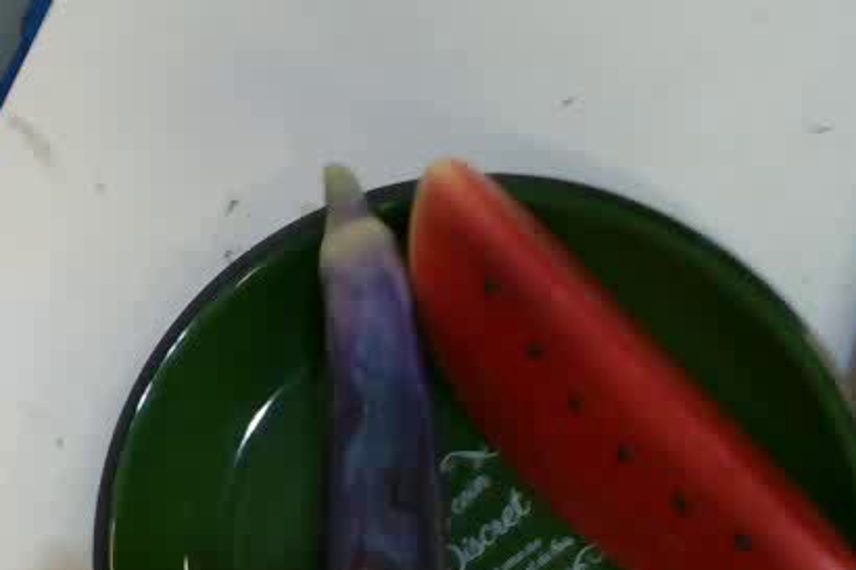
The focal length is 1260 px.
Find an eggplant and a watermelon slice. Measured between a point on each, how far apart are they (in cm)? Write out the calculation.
Eggplant: pixel (378, 560), depth ≈ 35.4 cm
Watermelon slice: pixel (606, 414), depth ≈ 34.1 cm
Difference across the image ≈ 7.2 cm
Depth difference = 35.4 - 34.1 = 1.3 cm
Distance = √(difference across the image² + depth difference²) = √(7.2² + 1.3²) = 7.3 cm
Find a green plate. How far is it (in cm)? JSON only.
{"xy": [209, 537], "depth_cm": 40.5}
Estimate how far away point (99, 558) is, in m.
0.390
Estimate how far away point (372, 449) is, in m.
0.360
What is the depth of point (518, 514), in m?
0.394
